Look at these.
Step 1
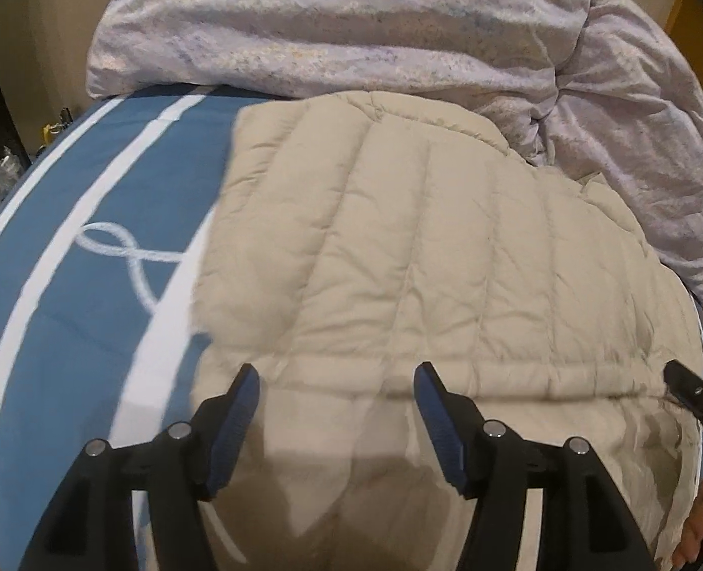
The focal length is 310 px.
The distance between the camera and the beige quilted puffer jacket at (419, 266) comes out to 151 millimeters.
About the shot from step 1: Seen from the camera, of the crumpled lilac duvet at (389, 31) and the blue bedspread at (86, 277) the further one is the crumpled lilac duvet.
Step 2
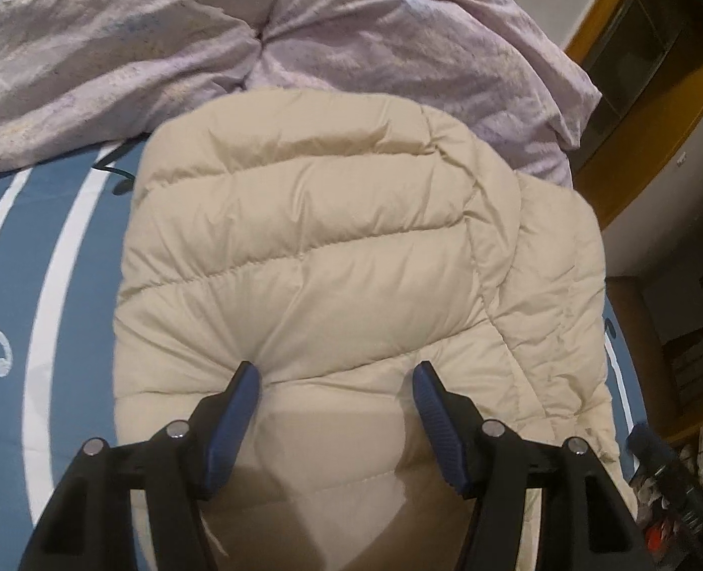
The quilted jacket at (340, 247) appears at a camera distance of 115 millimeters.
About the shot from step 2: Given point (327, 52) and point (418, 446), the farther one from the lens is point (327, 52).
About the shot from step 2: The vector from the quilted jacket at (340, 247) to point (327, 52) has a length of 284 millimeters.
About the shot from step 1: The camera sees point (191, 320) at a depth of 153 millimeters.
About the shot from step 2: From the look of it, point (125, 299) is 107 millimeters from the camera.
